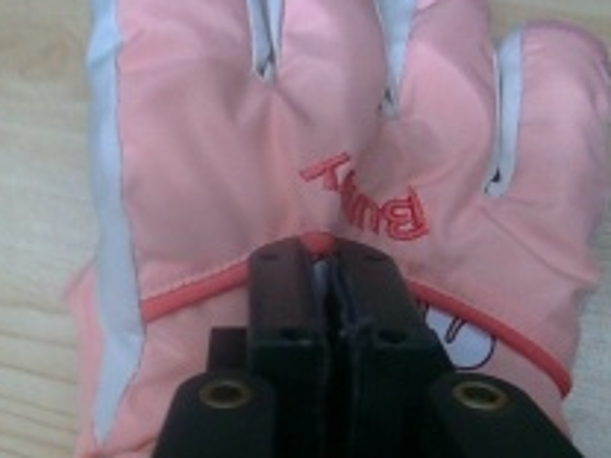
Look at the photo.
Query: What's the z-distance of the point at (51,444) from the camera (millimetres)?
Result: 125 millimetres from the camera.
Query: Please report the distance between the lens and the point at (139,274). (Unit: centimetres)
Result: It's 10.3 centimetres away.
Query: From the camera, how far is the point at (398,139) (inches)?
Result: Roughly 5.0 inches from the viewpoint.
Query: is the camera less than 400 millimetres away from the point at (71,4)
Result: yep
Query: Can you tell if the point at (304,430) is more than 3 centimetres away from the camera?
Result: yep
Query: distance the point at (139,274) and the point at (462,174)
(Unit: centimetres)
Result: Just about 6.1 centimetres.
